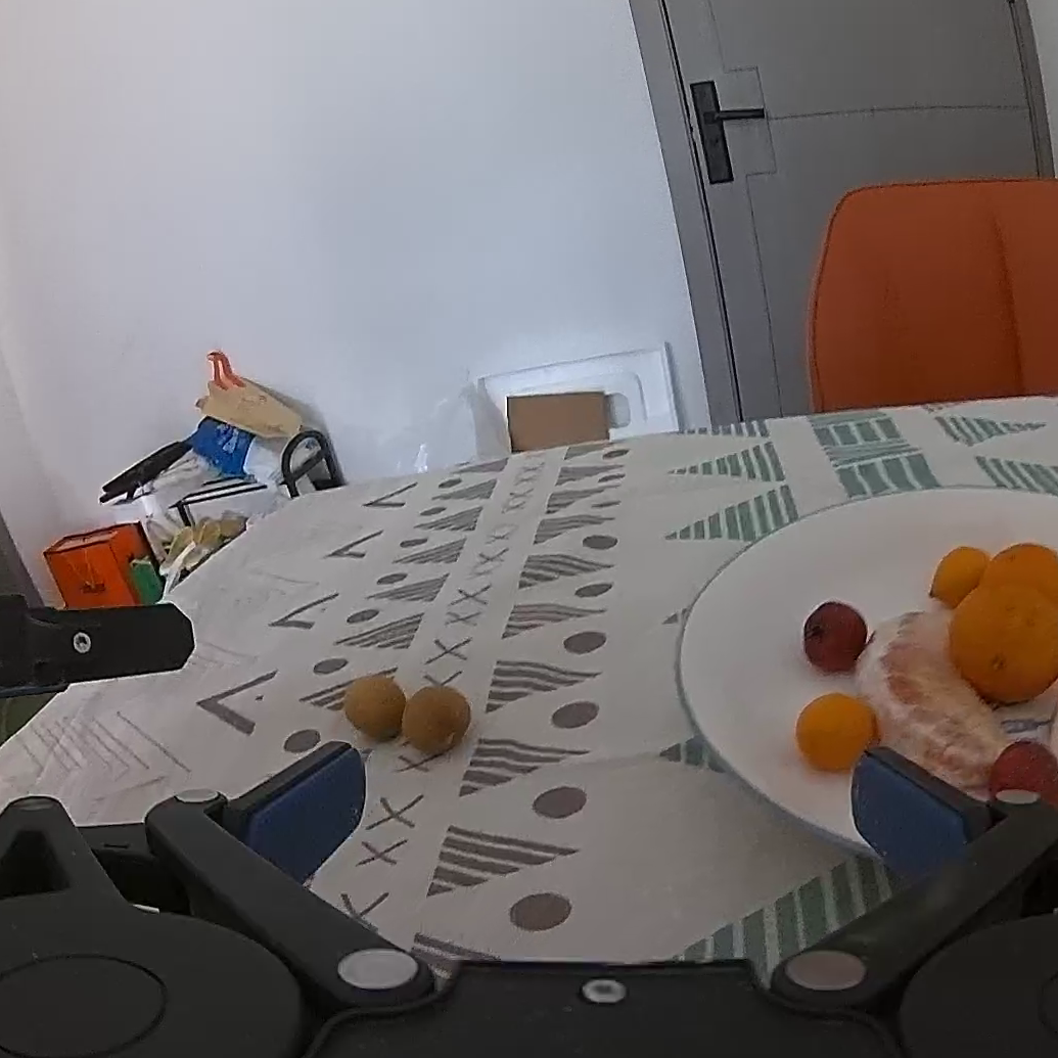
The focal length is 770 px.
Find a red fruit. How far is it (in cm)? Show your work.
Position in the image: (835, 633)
Edges: (817, 666), (850, 607)
Size in pixels = √((850 - 817)² + (666 - 607)²) = 68 px
True size ≈ 2.5 cm
Distance from the camera = focal length × true size / size in pixels = 770 × 2.5 / 68 = 28.3 cm
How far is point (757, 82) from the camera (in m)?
1.374
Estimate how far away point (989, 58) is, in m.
1.241
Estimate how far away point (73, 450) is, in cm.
209.3
